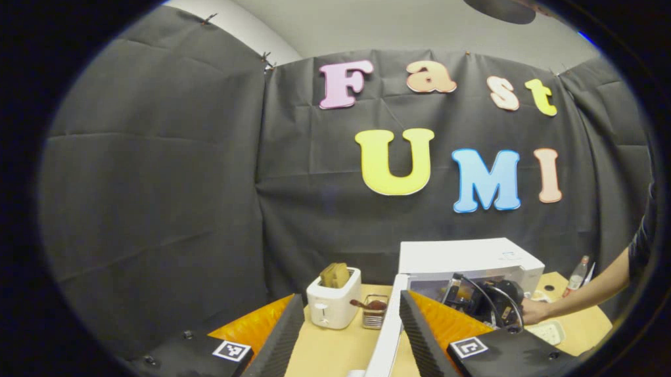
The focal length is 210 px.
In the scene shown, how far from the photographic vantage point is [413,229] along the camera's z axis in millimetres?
860

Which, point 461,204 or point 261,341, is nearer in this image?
point 261,341

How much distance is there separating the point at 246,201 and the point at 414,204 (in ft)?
2.49

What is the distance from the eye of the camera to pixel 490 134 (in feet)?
2.54

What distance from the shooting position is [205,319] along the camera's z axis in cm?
55.7

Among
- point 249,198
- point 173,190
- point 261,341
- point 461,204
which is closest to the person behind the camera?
point 261,341

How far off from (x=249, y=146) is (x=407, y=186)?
30.44 inches

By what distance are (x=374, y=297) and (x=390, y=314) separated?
31.4cm

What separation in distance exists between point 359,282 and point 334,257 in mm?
279

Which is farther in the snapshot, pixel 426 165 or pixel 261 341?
pixel 426 165

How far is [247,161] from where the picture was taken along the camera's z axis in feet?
3.08

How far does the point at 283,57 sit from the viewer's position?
209.1 centimetres

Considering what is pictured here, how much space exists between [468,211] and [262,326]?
95.4cm

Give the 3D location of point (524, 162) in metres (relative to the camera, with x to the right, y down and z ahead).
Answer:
(0.916, -0.171, 0.709)

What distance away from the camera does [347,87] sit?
0.98m

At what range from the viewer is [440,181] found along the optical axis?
83.6 cm

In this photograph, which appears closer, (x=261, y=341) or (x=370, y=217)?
(x=261, y=341)

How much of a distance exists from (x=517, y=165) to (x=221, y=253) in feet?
4.65

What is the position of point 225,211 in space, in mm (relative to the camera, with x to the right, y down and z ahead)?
(-467, 103, 794)

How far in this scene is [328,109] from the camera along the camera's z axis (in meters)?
1.00

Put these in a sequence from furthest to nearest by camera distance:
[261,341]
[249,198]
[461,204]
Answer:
[249,198], [461,204], [261,341]

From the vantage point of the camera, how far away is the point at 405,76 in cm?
90.6

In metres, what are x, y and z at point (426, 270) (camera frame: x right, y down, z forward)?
(0.232, 0.237, 0.460)
